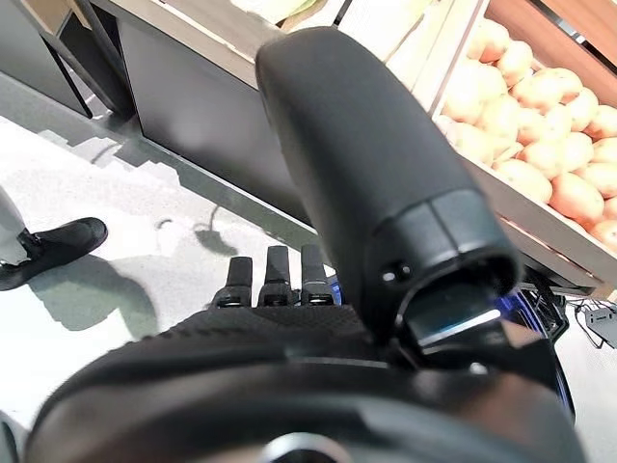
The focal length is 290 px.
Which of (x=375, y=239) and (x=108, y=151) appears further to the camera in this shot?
(x=108, y=151)

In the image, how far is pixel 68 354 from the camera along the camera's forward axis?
481 mm

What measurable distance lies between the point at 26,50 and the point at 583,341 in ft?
5.230

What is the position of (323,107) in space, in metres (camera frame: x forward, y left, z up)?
(0.068, -0.004, 0.028)

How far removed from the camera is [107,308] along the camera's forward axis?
53.0 centimetres

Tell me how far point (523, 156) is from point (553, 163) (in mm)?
39

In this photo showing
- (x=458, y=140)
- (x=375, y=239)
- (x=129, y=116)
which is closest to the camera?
(x=375, y=239)

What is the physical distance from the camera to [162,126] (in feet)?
2.044

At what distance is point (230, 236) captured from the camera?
0.675m

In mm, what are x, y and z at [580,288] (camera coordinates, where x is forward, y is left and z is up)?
(516, -494, -114)

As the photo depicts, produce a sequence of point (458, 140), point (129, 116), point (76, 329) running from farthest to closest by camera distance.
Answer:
1. point (129, 116)
2. point (76, 329)
3. point (458, 140)

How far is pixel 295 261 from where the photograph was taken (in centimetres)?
71.1

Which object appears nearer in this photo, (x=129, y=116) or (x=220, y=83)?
(x=220, y=83)

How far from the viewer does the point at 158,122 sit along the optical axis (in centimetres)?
61.3

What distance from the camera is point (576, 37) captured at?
45.7 centimetres

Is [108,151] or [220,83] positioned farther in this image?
[108,151]

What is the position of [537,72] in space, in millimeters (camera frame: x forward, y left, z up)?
(479, -385, 252)

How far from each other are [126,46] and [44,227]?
0.364m

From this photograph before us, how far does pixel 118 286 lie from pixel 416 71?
0.631m

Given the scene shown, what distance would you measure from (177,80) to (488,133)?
1.533 feet

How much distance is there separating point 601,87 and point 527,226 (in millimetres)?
327

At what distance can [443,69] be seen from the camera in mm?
358

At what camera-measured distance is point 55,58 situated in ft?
1.598
